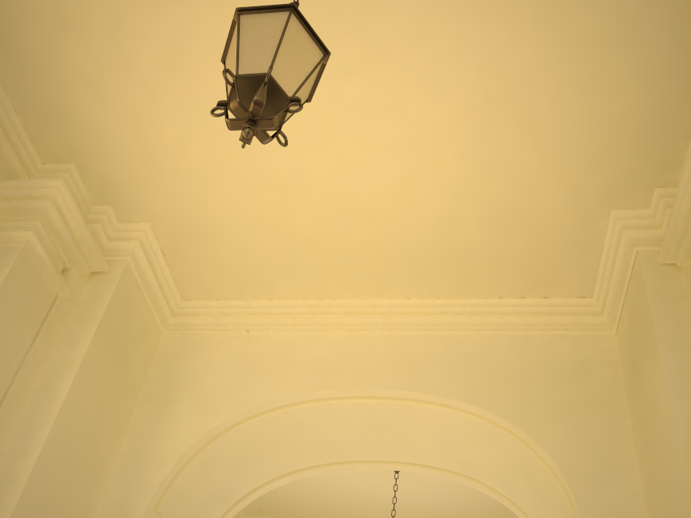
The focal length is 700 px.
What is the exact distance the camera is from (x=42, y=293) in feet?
19.1

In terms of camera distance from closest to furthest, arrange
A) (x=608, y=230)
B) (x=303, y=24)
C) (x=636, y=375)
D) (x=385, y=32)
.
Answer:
(x=303, y=24) → (x=385, y=32) → (x=636, y=375) → (x=608, y=230)

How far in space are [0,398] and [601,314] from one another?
17.1 feet

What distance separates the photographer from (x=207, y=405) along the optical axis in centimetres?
645

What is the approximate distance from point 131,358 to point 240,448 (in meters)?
1.34

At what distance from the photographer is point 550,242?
20.5 feet

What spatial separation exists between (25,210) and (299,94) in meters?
3.61

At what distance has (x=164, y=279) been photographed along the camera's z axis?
23.0 feet

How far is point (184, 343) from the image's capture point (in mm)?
7101

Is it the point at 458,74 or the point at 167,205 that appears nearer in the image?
the point at 458,74

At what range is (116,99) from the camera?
586 cm

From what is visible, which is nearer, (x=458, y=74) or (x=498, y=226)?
(x=458, y=74)

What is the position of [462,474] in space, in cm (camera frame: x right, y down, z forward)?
(120, 220, 696)

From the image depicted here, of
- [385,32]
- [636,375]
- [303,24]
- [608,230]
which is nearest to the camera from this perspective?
[303,24]

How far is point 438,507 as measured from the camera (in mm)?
9524

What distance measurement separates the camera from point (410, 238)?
21.0 feet

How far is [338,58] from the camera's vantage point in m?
5.42

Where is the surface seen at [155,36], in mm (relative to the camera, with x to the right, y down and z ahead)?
(-1378, -1581, 5479)

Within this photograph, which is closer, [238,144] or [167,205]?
[238,144]

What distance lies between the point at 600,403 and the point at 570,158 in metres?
2.07

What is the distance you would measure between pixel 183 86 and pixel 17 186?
162 centimetres

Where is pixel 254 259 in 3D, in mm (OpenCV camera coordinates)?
(-864, 8, 6793)

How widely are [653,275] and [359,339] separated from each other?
8.84 ft
